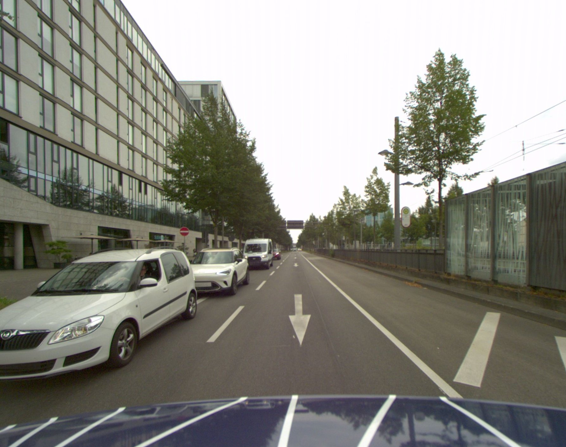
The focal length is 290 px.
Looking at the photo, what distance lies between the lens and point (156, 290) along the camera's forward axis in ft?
16.6

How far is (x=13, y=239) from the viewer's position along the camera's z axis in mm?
23376

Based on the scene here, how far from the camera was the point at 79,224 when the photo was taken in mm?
26132

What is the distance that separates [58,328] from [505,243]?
30.0 feet

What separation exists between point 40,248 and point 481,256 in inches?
1164

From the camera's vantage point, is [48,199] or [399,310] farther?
[48,199]

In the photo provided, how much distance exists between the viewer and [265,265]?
835 inches

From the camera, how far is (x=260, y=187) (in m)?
21.1

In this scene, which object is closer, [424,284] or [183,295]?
[183,295]

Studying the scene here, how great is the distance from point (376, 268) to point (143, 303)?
52.1ft

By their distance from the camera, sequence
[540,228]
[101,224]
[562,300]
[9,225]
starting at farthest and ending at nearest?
[101,224] > [9,225] > [540,228] > [562,300]

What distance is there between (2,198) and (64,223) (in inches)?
200

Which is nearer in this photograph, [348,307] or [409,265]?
[348,307]

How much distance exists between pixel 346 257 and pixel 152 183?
2724cm

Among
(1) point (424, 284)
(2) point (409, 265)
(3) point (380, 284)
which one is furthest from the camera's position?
(2) point (409, 265)

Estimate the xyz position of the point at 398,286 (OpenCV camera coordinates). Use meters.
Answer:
(4.71, 2.56, 11.28)

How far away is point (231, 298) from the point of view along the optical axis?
31.1 feet

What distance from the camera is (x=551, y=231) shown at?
5809 millimetres

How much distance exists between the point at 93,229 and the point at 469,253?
99.4ft

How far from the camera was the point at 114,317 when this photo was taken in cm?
388

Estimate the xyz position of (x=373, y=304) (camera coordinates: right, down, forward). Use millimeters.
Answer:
(2605, 2308, 7907)

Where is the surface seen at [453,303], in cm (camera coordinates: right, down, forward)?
(479, 224, 766)

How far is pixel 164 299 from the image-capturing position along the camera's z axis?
5.15 meters
